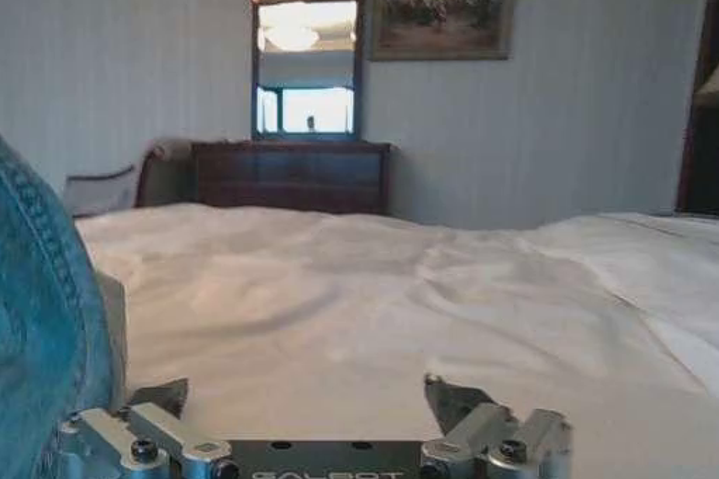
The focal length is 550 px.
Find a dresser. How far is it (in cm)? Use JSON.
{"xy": [334, 177], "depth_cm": 308.7}
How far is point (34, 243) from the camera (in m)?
0.227
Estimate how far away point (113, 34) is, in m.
3.795
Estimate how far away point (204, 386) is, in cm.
43.3
